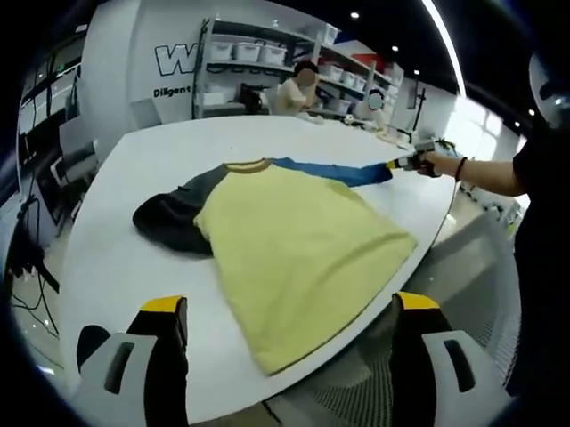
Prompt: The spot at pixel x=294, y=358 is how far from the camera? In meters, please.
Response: The photo places the spot at pixel x=294, y=358 at a depth of 0.156 meters.

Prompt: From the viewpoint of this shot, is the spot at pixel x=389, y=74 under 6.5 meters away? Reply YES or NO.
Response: YES

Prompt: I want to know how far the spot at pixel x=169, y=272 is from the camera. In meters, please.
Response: From the viewpoint of this photo, the spot at pixel x=169, y=272 is 0.210 meters away.

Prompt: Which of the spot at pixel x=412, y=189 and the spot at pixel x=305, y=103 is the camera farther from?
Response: Comparing the spot at pixel x=305, y=103 and the spot at pixel x=412, y=189, the more distant object is the spot at pixel x=305, y=103.

